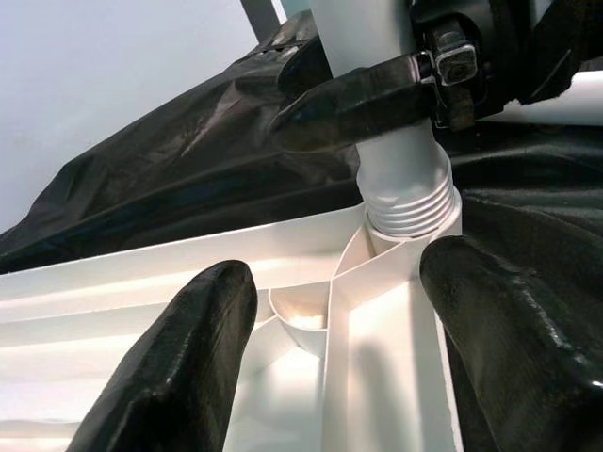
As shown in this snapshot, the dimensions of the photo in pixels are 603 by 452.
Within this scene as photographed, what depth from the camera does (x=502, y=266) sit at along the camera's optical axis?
75 millimetres

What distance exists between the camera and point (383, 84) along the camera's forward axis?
5.13 inches

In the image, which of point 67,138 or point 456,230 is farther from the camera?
point 67,138

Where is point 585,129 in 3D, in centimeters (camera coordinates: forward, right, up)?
(23.7, 17.1, 5.8)

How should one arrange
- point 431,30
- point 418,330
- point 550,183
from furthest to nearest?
point 550,183 > point 418,330 > point 431,30

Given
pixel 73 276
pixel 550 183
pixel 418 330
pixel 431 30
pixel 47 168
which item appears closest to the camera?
pixel 431 30

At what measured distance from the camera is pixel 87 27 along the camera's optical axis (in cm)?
46.1

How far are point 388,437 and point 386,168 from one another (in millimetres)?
109

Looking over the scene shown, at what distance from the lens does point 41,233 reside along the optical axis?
362mm

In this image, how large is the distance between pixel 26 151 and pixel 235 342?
1.554 ft

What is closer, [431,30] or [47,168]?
[431,30]

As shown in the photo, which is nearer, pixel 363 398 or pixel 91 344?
pixel 363 398

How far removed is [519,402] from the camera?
0.061 meters

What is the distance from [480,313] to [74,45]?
0.543 meters

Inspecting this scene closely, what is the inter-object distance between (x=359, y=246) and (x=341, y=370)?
6.2cm

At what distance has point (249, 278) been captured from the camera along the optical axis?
0.316 ft

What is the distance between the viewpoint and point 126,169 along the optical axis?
38.6cm

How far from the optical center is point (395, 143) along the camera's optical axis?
158mm

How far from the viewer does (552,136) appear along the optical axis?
0.243 m

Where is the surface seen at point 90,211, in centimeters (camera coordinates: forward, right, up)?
(36.1, -20.6, 1.2)

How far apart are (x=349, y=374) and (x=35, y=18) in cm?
50.5

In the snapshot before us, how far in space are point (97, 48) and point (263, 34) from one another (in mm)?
293

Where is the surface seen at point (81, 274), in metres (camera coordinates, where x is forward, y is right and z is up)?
(0.296, -0.177, -0.040)
